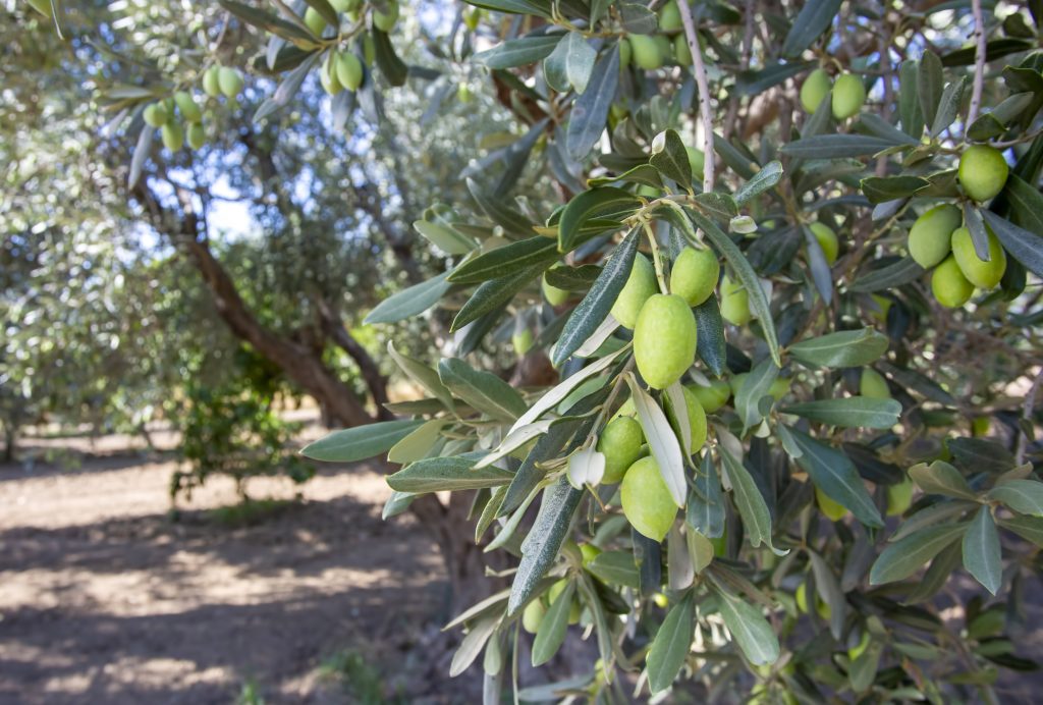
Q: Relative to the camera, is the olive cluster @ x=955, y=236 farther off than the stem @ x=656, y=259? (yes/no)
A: Yes
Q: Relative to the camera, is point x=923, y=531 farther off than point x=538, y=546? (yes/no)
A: Yes
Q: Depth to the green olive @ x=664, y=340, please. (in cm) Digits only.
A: 24.1
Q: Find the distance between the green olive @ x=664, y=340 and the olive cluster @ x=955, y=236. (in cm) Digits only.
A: 15.4
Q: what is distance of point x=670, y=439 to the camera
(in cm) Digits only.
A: 25.4
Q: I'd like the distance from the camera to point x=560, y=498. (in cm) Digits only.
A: 27.5
